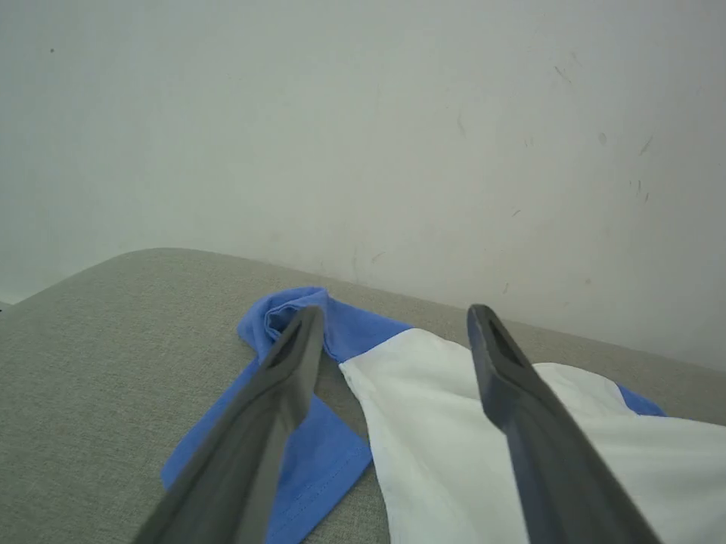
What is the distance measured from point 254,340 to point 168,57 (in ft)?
1.583

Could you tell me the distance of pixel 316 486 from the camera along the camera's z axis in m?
0.232

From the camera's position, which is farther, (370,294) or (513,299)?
(513,299)

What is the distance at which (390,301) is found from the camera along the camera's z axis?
1.520 ft

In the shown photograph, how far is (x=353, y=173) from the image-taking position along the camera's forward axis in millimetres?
578

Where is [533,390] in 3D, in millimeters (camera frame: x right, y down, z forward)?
(34, 24, 72)

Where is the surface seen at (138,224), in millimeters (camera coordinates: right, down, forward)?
(-392, -85, 692)

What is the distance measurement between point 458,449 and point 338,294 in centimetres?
24.7

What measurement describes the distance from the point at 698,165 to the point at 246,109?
0.666 m

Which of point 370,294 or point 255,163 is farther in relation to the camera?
point 255,163

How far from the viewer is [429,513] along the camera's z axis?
22.0cm

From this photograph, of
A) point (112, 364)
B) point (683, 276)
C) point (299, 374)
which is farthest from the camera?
point (683, 276)

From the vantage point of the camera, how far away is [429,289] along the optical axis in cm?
63.4

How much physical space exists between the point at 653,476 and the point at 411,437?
173 mm

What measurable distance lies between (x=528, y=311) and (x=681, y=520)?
1.369 feet

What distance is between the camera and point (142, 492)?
225mm

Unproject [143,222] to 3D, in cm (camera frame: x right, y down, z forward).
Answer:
(-38.2, -8.7, 68.9)

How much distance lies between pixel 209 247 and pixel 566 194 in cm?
59.7

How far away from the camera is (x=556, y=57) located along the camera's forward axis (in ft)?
1.487

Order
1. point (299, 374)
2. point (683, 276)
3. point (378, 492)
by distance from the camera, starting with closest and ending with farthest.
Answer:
1. point (299, 374)
2. point (378, 492)
3. point (683, 276)

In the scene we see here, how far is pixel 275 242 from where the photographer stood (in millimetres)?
656

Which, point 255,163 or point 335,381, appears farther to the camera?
point 255,163

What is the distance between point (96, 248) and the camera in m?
0.734
